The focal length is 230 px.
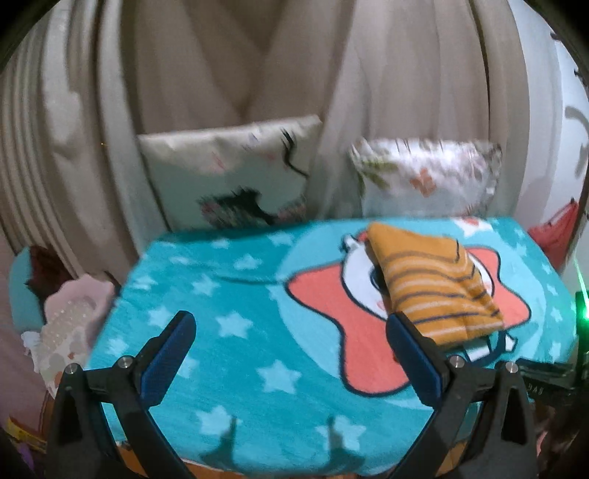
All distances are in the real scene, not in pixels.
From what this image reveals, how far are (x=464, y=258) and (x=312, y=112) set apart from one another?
426mm

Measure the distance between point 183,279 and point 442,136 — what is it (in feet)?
2.340

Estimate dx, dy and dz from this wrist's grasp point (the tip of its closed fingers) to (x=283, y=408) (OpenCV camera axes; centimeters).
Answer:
(-0.9, 16.5, 9.8)

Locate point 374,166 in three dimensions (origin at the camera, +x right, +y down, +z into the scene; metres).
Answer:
(0.188, -0.180, 0.467)

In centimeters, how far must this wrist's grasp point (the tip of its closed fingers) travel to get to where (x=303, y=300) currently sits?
24.4

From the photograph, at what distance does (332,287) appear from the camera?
0.385 meters

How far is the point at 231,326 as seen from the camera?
0.337 m

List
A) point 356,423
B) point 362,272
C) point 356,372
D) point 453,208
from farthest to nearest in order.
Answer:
point 453,208 → point 362,272 → point 356,372 → point 356,423

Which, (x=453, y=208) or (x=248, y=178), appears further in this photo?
(x=453, y=208)

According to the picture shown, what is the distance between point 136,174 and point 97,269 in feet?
1.854

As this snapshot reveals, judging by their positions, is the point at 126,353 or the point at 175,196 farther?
the point at 175,196

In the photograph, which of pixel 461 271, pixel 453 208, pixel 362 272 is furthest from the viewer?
pixel 453 208

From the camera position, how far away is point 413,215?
536 millimetres

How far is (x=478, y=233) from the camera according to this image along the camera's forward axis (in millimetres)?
466

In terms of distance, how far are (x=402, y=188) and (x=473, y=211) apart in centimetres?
29.9

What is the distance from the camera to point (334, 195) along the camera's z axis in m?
0.571

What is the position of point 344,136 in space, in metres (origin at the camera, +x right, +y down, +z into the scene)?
(0.121, -0.253, 0.468)

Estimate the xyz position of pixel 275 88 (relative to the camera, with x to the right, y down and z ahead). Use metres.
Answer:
(-0.032, -0.323, 0.384)

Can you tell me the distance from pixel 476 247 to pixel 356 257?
338 millimetres

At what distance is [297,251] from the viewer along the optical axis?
47.4 cm

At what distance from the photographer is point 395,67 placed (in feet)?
1.152

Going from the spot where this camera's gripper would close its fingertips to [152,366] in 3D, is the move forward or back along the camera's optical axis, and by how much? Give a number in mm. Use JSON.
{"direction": "back", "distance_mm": 67}

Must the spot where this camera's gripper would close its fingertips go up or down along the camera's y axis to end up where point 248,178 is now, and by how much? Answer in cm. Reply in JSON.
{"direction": "up", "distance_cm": 16.8}

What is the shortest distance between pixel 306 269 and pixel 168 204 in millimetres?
366

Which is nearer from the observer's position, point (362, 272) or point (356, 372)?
point (356, 372)

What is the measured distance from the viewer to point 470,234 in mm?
470

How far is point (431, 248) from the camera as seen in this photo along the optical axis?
0.359m
